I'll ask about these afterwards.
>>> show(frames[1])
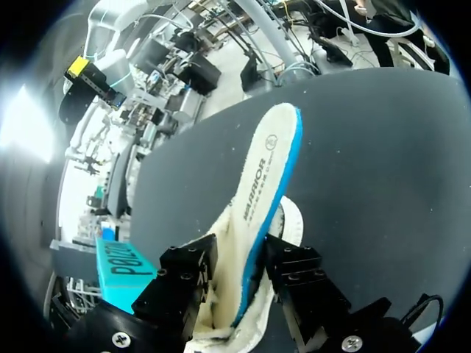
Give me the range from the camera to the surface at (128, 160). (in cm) The surface at (128, 160) sits about 98.6 cm away.
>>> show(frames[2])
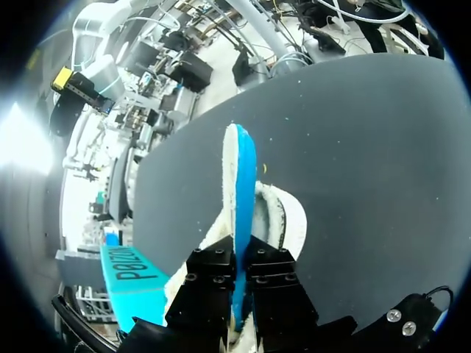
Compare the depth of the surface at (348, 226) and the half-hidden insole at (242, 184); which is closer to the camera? That's the half-hidden insole at (242, 184).
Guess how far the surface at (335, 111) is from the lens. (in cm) I'd estimate 14.3 cm.
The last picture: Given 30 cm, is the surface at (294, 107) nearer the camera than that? yes
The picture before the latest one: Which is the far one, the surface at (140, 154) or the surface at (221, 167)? The surface at (140, 154).
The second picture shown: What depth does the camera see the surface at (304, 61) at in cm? About 64.5 cm from the camera.
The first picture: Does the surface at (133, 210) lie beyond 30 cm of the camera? yes
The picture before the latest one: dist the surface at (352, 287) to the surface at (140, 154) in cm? Around 144.2 cm, point to point.
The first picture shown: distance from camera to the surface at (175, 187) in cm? 33.1 cm or so.
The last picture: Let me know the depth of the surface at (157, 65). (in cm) Depth: 147.8 cm.
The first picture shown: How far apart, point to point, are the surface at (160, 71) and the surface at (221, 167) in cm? About 215.5 cm.
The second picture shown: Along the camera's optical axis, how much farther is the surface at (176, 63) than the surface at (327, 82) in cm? Roughly 129.3 cm.
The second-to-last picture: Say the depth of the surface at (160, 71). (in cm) 149.6 cm, roughly.
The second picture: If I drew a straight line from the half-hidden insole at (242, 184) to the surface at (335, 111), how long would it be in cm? 14.7 cm or so.
